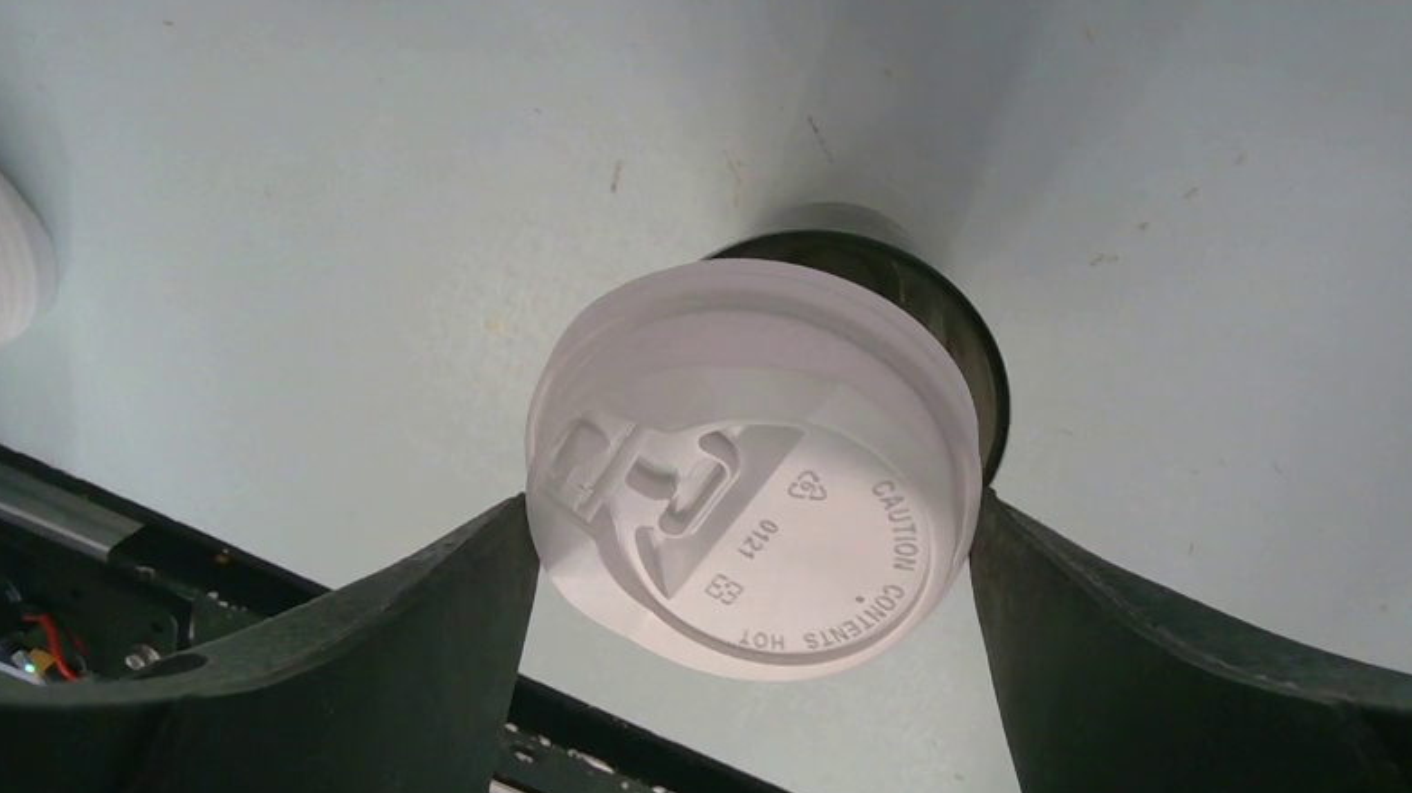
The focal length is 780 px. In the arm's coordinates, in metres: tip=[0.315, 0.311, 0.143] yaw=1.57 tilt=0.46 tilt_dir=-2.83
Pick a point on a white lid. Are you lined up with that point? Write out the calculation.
White lid: pixel (757, 477)
Spot straight below the gripper: (753, 513)
Offset right in the image ≈ 0.003 m
Offset up in the image ≈ 0.016 m
Image right, in the arm's axes = (cos(yaw), sin(yaw)) = (cos(1.57), sin(1.57)) = (0.001, 1.000)
Image up, in the arm's axes = (-sin(yaw), cos(yaw)) = (-1.000, 0.001)
Move = offset right * image right + offset up * image up = 0.003 * (0.001, 1.000) + 0.016 * (-1.000, 0.001) = (-0.016, 0.003) m
New position = tip + move = (0.315, 0.311) + (-0.016, 0.003) = (0.299, 0.314) m
Length of the move = sqrt((-0.016)^2 + 0.003^2) = 0.016 m
Lined up (within 0.02 m)? 0.016 < 0.02, so yes
